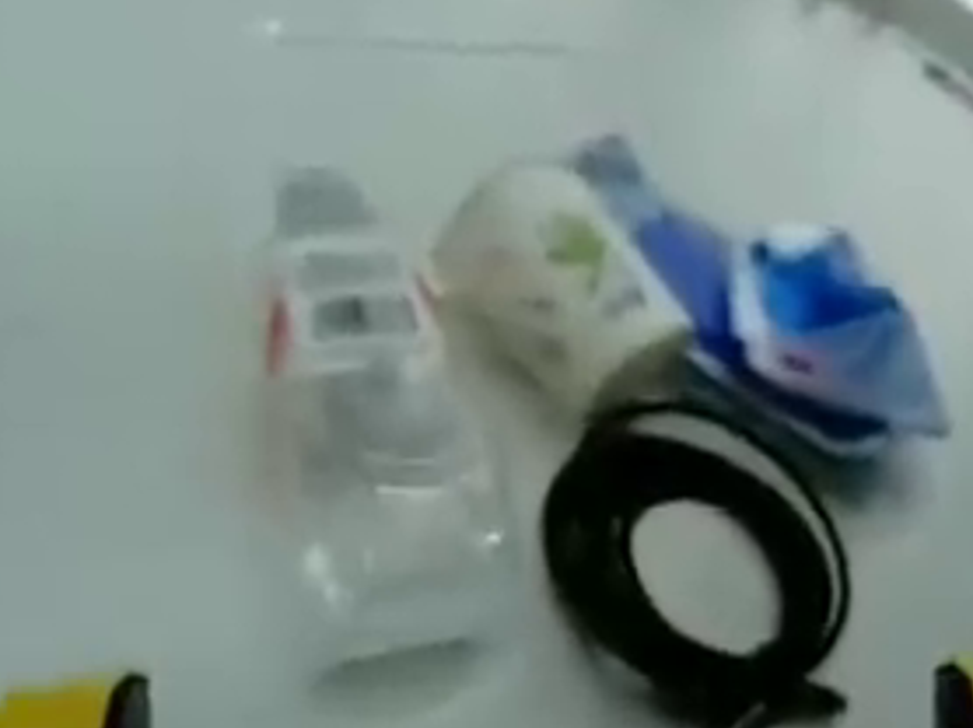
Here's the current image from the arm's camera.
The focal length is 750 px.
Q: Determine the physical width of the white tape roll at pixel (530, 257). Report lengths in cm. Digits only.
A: 5.9
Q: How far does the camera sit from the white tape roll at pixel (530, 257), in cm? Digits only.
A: 25.1
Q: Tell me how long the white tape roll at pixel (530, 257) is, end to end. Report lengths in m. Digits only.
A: 0.088
